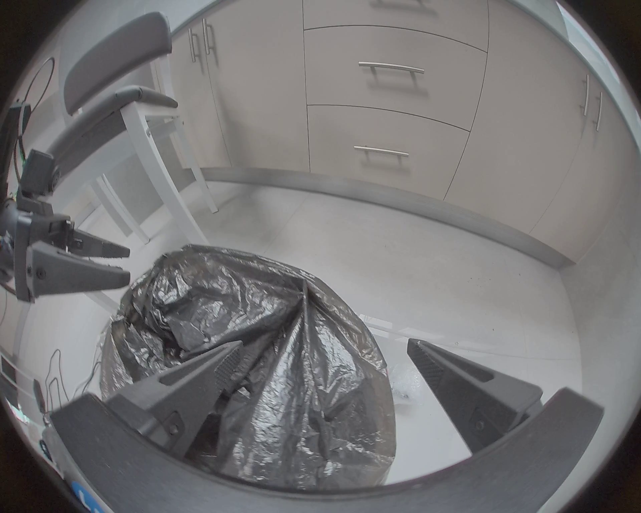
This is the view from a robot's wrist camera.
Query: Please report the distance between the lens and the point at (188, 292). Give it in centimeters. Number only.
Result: 12
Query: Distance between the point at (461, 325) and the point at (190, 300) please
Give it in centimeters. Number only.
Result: 51
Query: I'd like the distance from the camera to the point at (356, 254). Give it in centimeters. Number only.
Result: 48
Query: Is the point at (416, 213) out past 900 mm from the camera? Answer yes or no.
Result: No.
